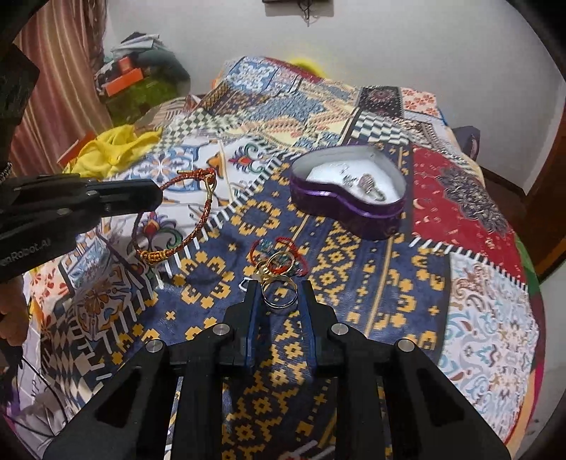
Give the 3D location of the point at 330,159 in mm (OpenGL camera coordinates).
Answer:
(53, 72, -198)

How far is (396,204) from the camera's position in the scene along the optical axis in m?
0.14

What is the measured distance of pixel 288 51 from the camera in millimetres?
1023

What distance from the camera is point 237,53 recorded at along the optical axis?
1.10 meters

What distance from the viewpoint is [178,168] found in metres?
0.21

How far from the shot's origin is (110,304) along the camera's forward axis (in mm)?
111

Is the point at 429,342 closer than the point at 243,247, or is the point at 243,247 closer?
the point at 429,342

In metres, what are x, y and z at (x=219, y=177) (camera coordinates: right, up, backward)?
(-0.060, 0.062, -0.227)

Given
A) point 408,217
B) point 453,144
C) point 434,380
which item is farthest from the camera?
point 453,144

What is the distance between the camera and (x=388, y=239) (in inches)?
6.14

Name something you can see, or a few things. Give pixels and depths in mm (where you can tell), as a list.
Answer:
- silver ring (279, 295)
- red cord bracelet (283, 256)
- purple heart-shaped box (348, 210): 153 mm
- yellow cloth (113, 149): 478 mm
- patchwork quilt (470, 308)

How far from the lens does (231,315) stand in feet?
0.28

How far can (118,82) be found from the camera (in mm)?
917

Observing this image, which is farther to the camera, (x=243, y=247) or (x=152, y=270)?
(x=243, y=247)

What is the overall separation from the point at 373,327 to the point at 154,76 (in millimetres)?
1829

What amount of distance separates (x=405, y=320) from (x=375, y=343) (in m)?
0.06

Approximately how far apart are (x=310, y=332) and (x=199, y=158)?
219mm

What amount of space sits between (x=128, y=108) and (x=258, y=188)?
1.62m
